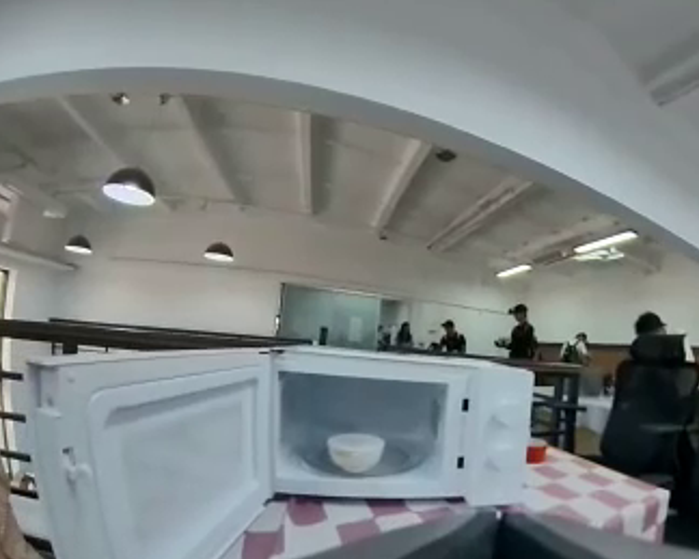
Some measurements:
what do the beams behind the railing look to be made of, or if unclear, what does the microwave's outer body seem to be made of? The microwave's outer body looks like white painted metal or plastic.
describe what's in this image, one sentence An open white microwave with a bowl inside sits on a checkered tablecloth in a large white room, with several people in the background.
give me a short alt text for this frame Wide-angle view of an open microwave on a checkered table in a busy indoor workspace.
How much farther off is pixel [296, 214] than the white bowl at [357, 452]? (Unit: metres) 6.1 metres
